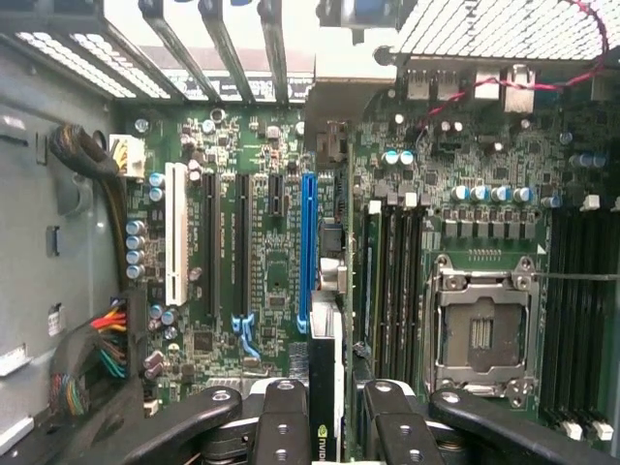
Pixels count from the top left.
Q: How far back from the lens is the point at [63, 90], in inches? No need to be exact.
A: About 7 in.
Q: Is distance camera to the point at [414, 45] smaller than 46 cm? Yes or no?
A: Yes.
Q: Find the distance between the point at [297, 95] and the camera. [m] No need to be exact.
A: About 0.22 m.
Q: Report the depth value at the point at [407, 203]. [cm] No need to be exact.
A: About 23 cm.
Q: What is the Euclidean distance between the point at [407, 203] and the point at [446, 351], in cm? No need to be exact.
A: About 10 cm.
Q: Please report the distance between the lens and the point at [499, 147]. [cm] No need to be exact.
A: About 23 cm.
